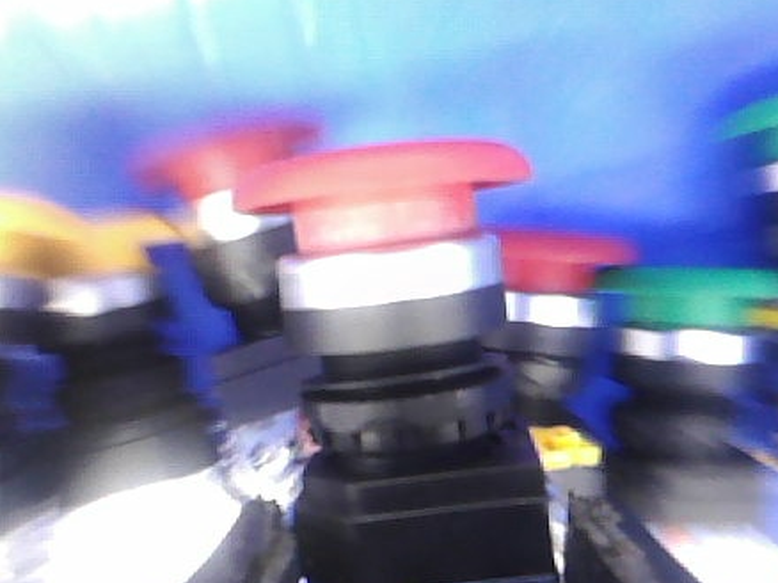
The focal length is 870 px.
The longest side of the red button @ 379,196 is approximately three centimetres.
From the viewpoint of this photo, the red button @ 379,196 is ten centimetres away.
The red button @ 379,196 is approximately one centimetre in width.
